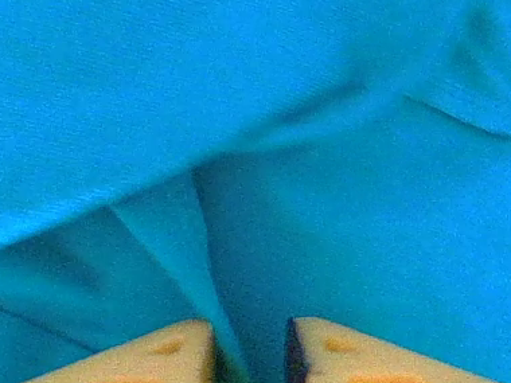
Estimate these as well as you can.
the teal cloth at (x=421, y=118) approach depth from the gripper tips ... 28 mm
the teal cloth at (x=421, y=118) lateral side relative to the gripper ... right
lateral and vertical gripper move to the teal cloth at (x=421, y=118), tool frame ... 33 mm right and 32 mm up
